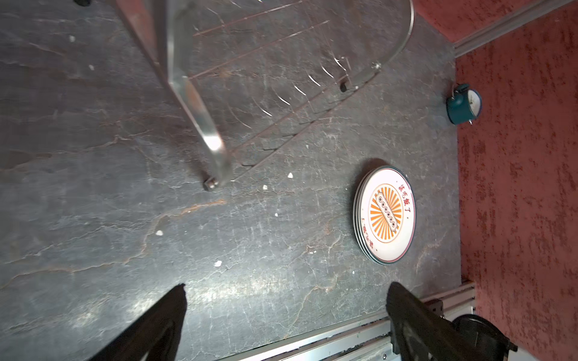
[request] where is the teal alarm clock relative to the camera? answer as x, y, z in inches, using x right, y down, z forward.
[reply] (19.6, -8.0, 22.4)
